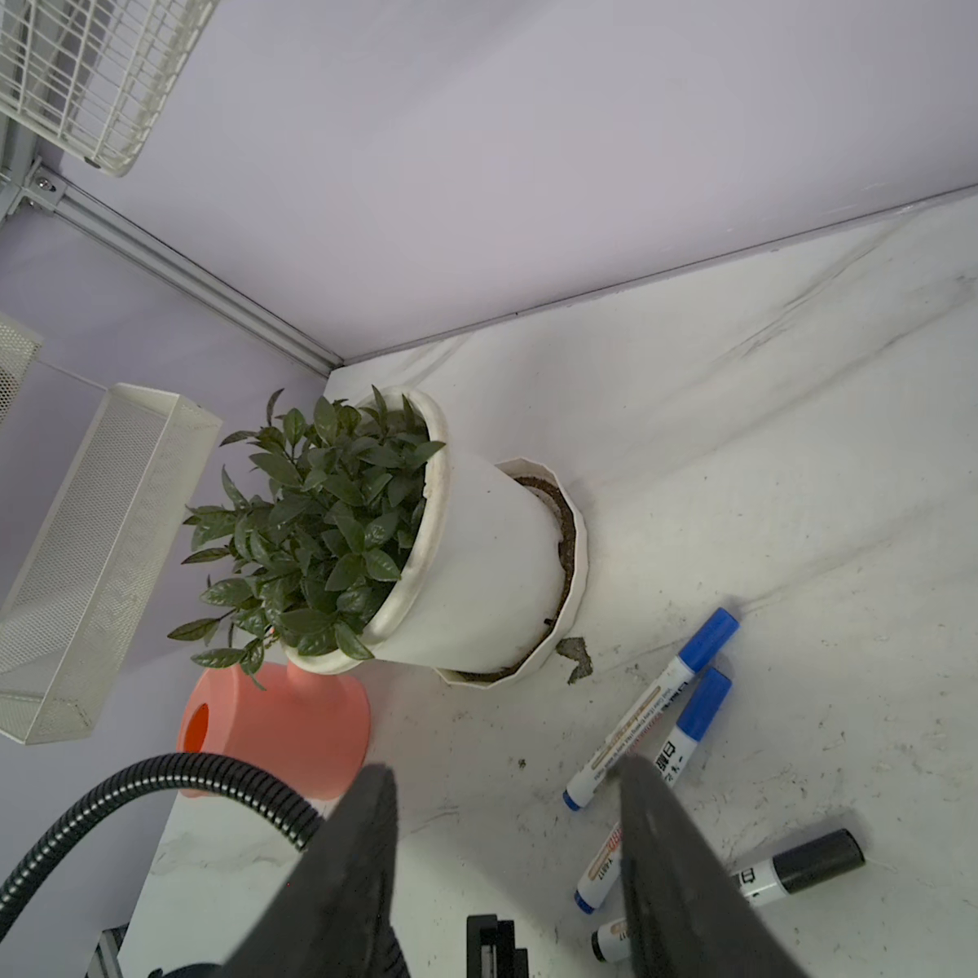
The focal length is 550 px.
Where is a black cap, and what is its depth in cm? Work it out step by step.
Position in the image: (826, 857)
Edges: (777, 877), (857, 844)
Apparent span = √((857 - 777)² + (877 - 844)²) = 87 px
True span ≈ 3.5 cm
Depth = focal length · true span / apparent span = 550 · 3.5 / 87 = 22.1 cm
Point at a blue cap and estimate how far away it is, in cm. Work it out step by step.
Position in the image: (712, 690)
Edges: (687, 735), (721, 673)
Apparent span = √((721 - 687)² + (735 - 673)²) = 71 px
True span ≈ 3.5 cm
Depth = focal length · true span / apparent span = 550 · 3.5 / 71 = 27.1 cm
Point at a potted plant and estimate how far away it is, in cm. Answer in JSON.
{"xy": [391, 555], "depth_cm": 29.2}
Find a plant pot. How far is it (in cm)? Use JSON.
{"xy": [473, 602], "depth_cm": 31.6}
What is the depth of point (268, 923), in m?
0.06
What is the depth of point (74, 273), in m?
0.63
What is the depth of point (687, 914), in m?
0.06
